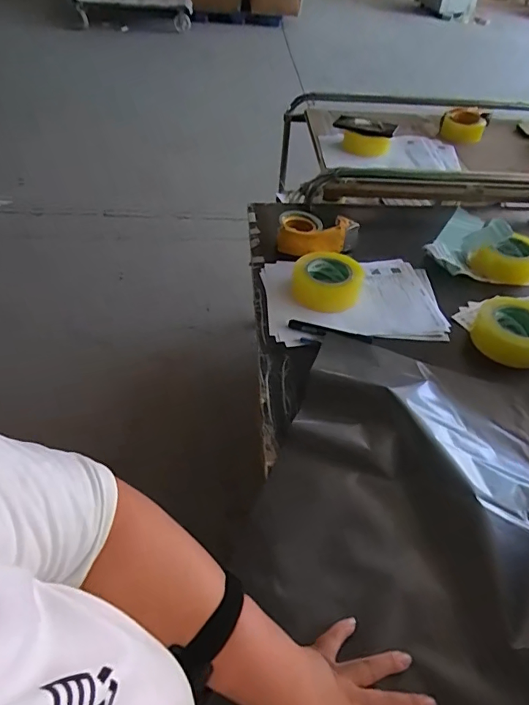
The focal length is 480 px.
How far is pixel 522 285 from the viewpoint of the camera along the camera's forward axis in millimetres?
905

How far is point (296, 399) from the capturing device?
68.3 centimetres

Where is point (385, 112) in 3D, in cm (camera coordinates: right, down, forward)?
(35.9, -71.3, 141.6)

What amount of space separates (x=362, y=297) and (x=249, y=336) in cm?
134.6

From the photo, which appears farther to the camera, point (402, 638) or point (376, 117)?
point (376, 117)

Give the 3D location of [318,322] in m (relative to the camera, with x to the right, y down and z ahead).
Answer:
(0.090, -0.050, 0.801)

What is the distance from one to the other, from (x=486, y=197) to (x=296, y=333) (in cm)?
71.4

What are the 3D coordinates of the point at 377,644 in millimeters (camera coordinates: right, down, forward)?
(110, 285, 466)

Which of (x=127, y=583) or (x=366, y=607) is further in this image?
(x=366, y=607)

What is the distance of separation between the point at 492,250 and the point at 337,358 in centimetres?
42.7

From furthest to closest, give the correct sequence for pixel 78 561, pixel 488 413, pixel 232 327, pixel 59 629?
pixel 232 327 > pixel 488 413 > pixel 78 561 > pixel 59 629

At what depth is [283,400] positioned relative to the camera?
689 mm

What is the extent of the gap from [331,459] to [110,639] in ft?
1.361

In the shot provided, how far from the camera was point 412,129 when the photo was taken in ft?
4.652

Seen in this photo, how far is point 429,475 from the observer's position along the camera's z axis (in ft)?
1.914

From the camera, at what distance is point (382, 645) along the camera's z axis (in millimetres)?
465

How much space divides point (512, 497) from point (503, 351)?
0.279 m

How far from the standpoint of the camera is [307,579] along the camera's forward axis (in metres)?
0.512

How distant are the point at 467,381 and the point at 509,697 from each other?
1.385ft

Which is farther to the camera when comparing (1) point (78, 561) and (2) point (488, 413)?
(2) point (488, 413)

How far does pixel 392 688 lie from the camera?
43.3 centimetres

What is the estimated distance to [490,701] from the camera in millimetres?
427

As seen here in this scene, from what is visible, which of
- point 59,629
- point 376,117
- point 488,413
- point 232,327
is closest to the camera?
point 59,629
